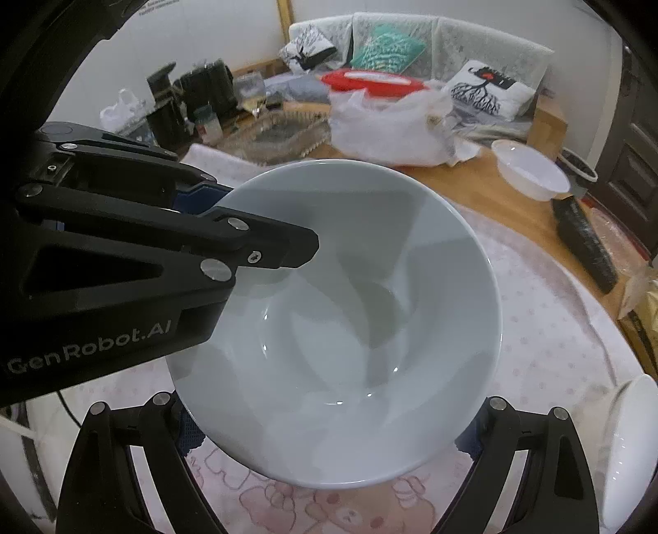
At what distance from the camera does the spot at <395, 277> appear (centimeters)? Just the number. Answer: 11.7
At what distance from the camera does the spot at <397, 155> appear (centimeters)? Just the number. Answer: 27.0
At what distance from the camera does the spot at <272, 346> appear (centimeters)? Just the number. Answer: 11.3
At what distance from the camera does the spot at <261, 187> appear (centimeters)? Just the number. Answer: 9.5
